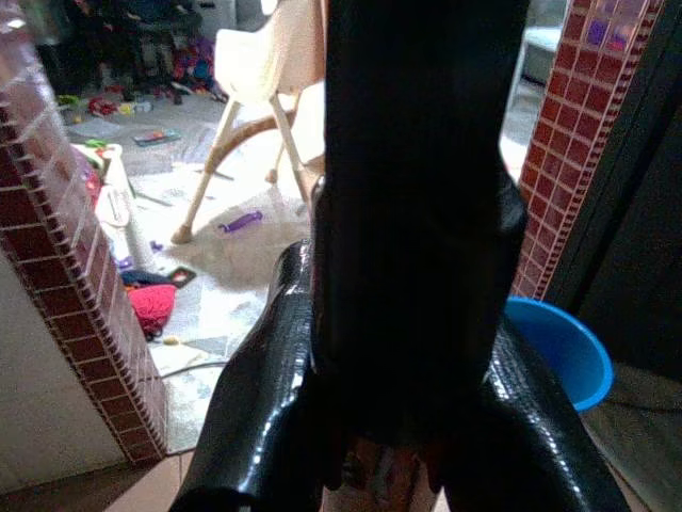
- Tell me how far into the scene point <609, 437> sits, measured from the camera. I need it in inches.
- Roughly 36.8 in
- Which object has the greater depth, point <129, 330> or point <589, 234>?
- Point <589, 234>
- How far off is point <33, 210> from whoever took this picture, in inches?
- Roughly 20.3 in
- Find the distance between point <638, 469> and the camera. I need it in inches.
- Roughly 34.8 in
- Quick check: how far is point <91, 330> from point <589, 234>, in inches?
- Roughly 37.4 in
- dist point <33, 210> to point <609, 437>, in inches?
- Roughly 44.2 in
